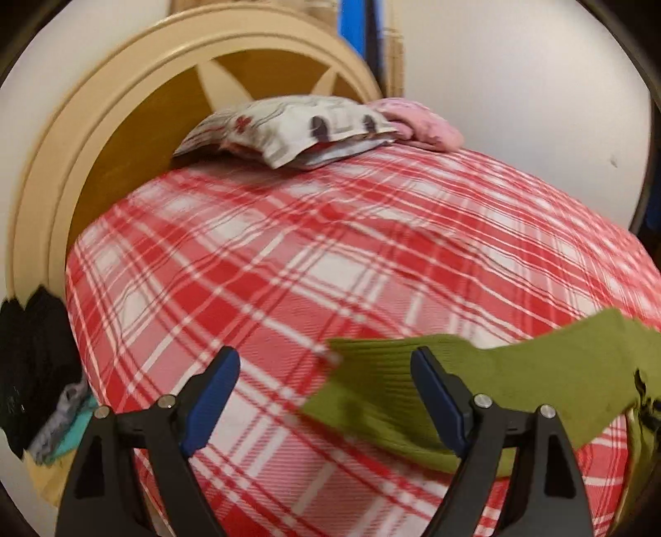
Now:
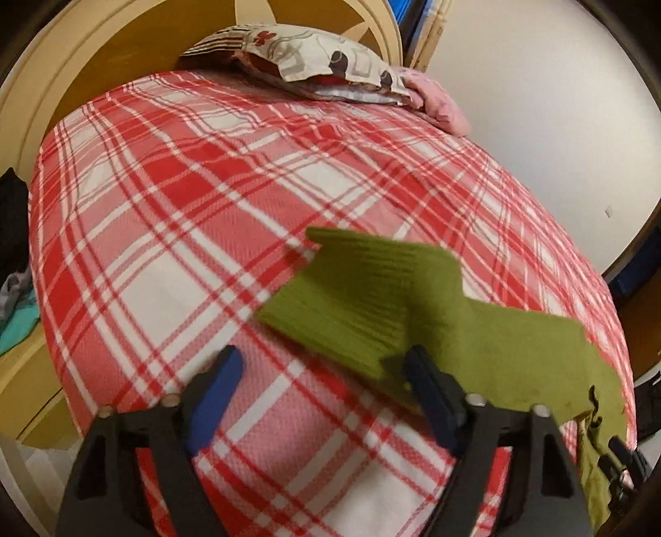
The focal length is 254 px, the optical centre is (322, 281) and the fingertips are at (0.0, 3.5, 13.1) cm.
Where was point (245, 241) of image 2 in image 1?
[278, 357]
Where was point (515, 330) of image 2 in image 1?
[539, 358]
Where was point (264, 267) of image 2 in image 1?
[299, 378]
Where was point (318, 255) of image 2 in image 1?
[342, 364]
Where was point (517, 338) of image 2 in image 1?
[543, 365]
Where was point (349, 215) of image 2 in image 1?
[363, 307]
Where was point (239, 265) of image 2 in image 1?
[278, 381]
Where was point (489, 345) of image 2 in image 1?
[513, 388]
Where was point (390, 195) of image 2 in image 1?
[399, 266]
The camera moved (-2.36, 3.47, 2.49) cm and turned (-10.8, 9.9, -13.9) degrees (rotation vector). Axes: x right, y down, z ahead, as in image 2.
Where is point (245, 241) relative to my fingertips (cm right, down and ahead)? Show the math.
Same point in image 1: (278, 357)
Lens distortion: too large to triangulate
Estimated depth ~ 15.0 cm
Right of the camera ~ -4.8 cm
Down from the camera ~ -2.5 cm
From the fingertips = (right, down, depth) - fingertips = (-4.8, -2.5, 15.0) - (0.0, 3.5, 13.1) = (-4.8, -6.0, 1.9) cm
If I closed now, would that point be between the fingertips? no
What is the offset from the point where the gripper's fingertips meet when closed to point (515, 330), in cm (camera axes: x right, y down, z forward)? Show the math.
Same point in image 1: (539, 358)
Lens distortion: too large to triangulate
Estimated depth ~ 16.9 cm
Right of the camera ~ 16.6 cm
Down from the camera ~ 4.2 cm
From the fingertips = (right, down, depth) - fingertips = (16.6, 4.2, 16.9) - (0.0, 3.5, 13.1) = (16.6, 0.7, 3.8) cm
If I closed now, would that point be between the fingertips? no
